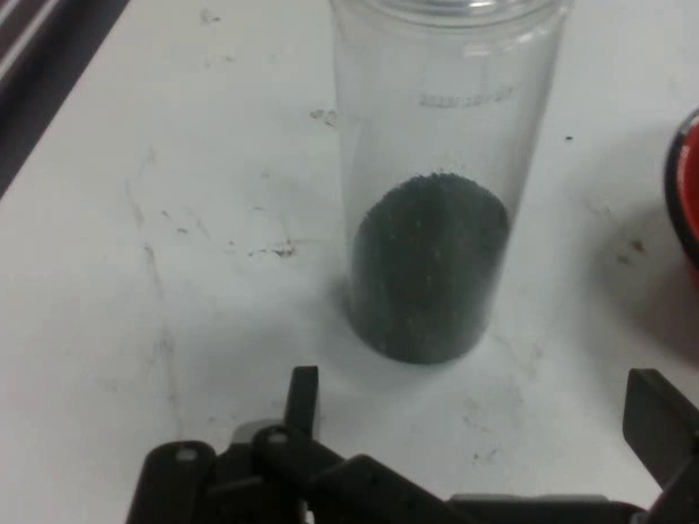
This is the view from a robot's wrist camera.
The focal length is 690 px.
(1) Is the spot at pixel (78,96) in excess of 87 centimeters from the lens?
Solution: no
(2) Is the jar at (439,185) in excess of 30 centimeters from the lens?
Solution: no
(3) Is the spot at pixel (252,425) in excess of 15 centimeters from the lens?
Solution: yes
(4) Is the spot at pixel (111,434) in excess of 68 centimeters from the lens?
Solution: no
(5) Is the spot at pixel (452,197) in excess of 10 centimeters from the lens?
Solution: yes
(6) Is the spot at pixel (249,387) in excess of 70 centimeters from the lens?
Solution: no
